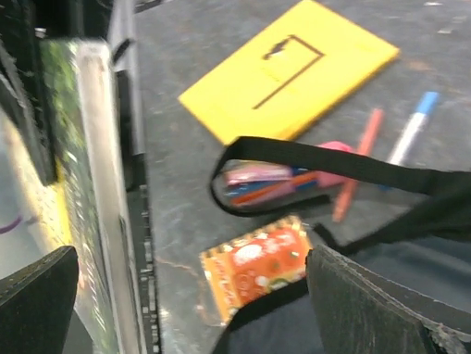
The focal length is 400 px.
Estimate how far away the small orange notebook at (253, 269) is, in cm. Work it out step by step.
True span: about 10.5 cm
Edge pixels: (211, 288), (310, 246)
Span in pixels = sqrt((310 - 211)^2 + (288 - 246)^2) = 108 px
Depth = focal length * true span / span in pixels = 400 * 10.5 / 108 = 38.9 cm
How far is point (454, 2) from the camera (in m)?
0.467
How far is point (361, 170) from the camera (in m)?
0.376
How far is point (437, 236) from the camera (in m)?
0.325
